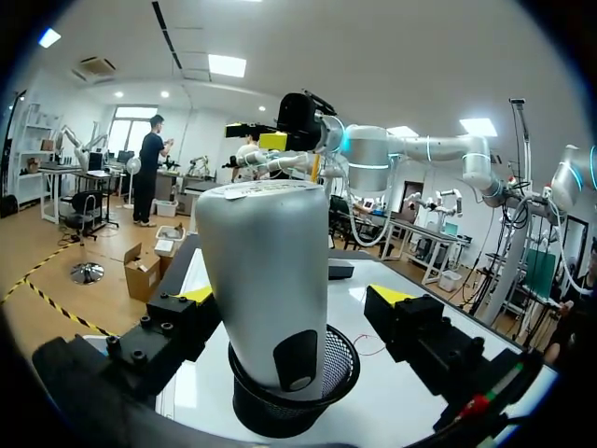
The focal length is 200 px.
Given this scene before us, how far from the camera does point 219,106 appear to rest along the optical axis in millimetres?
3961

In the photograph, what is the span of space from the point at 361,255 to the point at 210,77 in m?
3.75

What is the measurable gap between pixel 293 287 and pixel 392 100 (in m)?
3.41

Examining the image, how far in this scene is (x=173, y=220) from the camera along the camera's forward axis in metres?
2.89

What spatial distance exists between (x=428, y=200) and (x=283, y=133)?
387.3cm

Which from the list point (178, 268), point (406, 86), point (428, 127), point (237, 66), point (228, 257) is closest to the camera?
point (228, 257)

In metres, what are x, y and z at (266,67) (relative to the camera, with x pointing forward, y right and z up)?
(2.315, -0.476, 2.268)

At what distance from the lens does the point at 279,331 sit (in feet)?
0.21

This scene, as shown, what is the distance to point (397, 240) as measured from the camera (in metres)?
5.16

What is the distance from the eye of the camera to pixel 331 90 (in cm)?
273.8

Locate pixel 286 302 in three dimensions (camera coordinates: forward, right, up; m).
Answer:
(0.063, -0.004, -0.029)

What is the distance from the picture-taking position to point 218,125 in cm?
434.7

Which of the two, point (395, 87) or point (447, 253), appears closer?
point (395, 87)

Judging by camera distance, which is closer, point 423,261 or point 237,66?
point 237,66

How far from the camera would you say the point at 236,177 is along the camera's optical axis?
2.58m

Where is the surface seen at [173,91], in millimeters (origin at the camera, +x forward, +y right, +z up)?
(2938, -2682, 2729)

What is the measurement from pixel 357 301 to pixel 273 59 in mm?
2960

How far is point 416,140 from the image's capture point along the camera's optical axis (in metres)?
0.62

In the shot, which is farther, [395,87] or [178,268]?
[395,87]

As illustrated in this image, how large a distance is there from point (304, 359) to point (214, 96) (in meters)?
4.58

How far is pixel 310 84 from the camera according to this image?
2.69 m

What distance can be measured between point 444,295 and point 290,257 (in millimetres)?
3106

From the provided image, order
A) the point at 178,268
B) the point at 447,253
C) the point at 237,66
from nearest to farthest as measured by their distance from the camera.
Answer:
the point at 178,268 → the point at 237,66 → the point at 447,253
